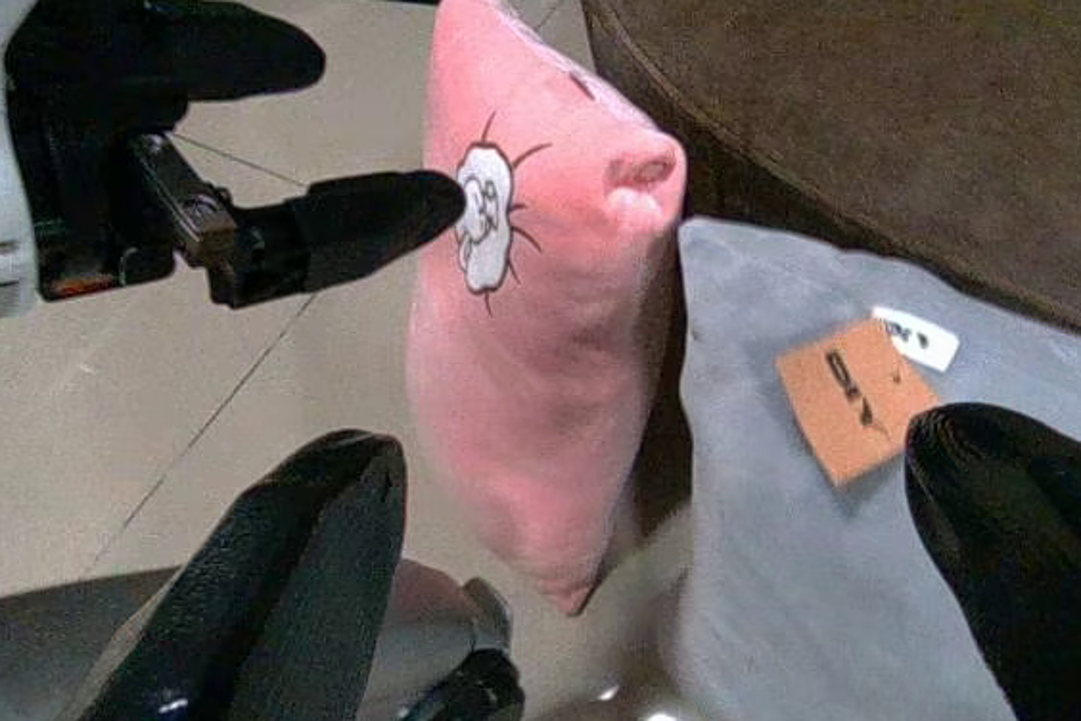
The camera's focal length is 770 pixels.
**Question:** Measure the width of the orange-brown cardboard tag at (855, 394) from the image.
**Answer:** ~42 mm.

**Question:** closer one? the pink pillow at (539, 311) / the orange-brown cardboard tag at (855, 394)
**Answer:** The orange-brown cardboard tag.

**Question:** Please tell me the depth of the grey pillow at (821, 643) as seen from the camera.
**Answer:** ~278 mm.

